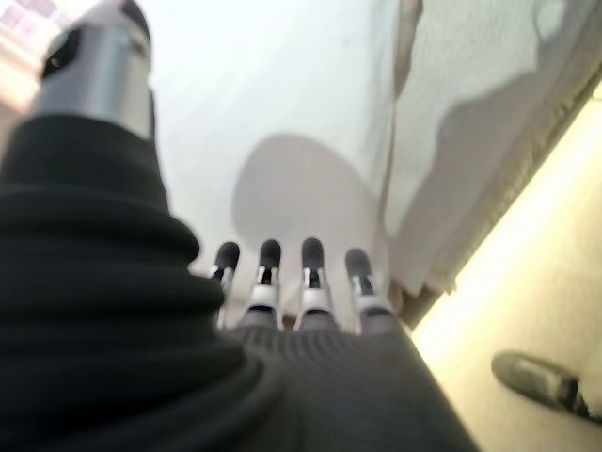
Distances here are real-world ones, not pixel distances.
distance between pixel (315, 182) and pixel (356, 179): 46 millimetres
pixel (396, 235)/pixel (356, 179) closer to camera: pixel (356, 179)
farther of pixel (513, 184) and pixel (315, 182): pixel (513, 184)
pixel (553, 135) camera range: 384 millimetres
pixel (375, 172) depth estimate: 311 millimetres
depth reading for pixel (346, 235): 322 millimetres
